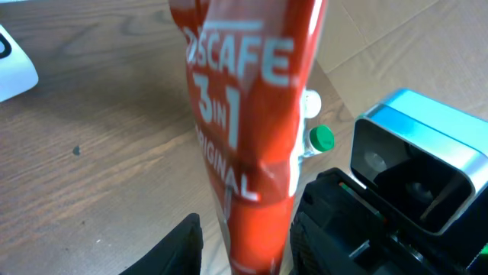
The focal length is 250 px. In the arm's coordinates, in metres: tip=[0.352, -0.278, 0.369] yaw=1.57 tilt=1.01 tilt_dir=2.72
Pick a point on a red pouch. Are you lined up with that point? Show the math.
Red pouch: pixel (253, 37)
Spot straight below the gripper: (112, 241)
Error right in the image ≈ -0.030 m (measured parallel to the ground, though from here the point appears right of the landing spot)
Error up in the image ≈ 0.035 m
Image right, in the arm's axes = (cos(yaw), sin(yaw)) = (cos(1.57), sin(1.57)) = (0.001, 1.000)
Image up, in the arm's axes = (-sin(yaw), cos(yaw)) = (-1.000, 0.001)
Move = error right × image right + error up × image up = -0.030 × (0.001, 1.000) + 0.035 × (-1.000, 0.001) = (-0.035, -0.030) m
Target = tip + move = (0.352, -0.278) + (-0.035, -0.030) = (0.317, -0.308) m
Distance to move = √((-0.035)² + (-0.030)²) = 0.046 m
Lined up (within 0.02 m)? 0.046 ≥ 0.02, so no
